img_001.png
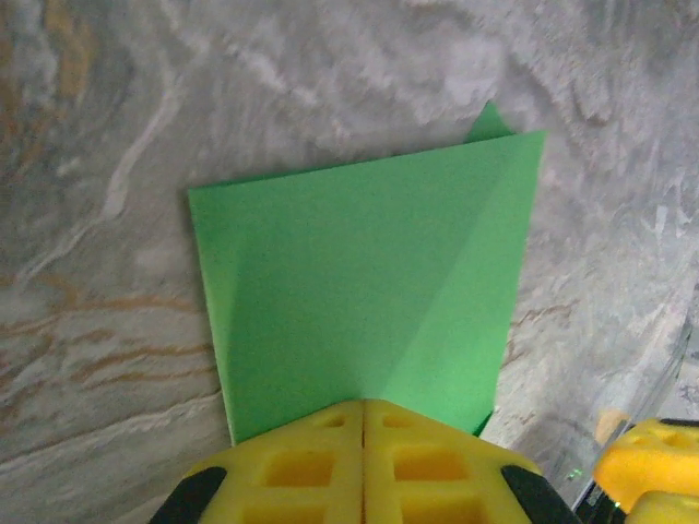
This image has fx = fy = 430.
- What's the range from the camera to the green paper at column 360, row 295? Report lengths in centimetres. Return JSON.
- {"value_cm": 8.5}
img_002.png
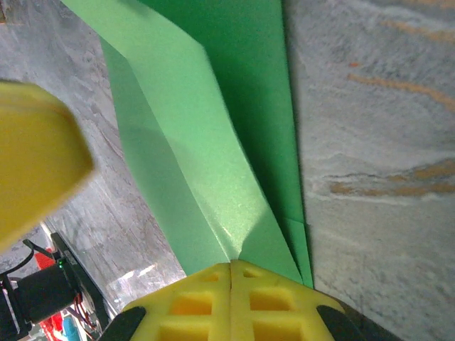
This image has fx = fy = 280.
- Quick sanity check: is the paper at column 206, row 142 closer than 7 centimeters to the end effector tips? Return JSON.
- {"value": true}
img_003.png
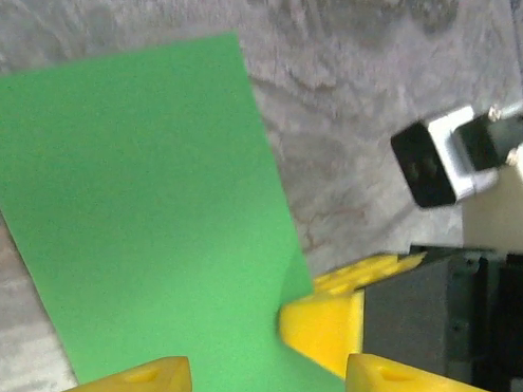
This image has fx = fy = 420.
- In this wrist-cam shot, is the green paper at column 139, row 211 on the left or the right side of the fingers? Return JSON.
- {"value": "left"}
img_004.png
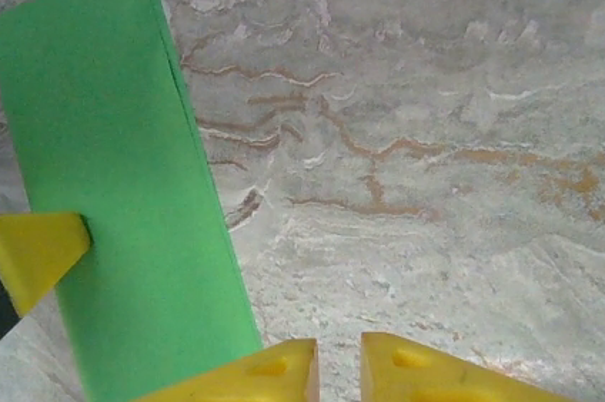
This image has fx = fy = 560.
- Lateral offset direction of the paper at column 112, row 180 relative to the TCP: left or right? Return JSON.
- {"value": "left"}
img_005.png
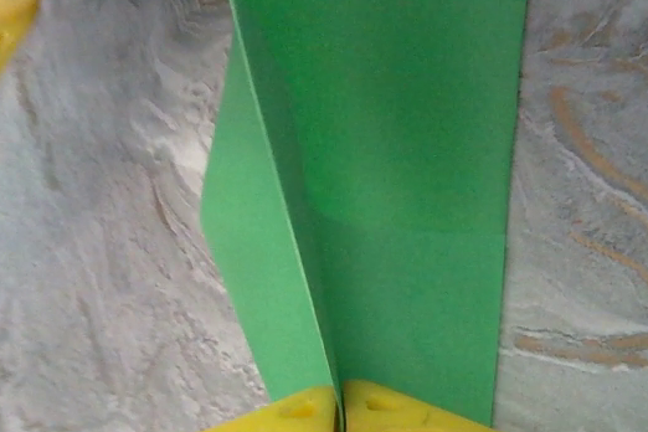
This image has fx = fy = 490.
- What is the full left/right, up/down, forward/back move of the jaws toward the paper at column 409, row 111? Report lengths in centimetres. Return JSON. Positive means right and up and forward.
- {"right_cm": 1.7, "up_cm": 4.7, "forward_cm": 4.6}
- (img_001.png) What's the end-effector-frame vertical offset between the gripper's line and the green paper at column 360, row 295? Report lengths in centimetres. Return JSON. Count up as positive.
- {"up_cm": 2.9}
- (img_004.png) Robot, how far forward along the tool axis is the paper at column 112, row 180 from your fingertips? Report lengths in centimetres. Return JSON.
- {"value_cm": 12.3}
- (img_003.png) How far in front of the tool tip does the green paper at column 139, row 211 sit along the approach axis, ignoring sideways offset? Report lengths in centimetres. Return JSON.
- {"value_cm": 7.8}
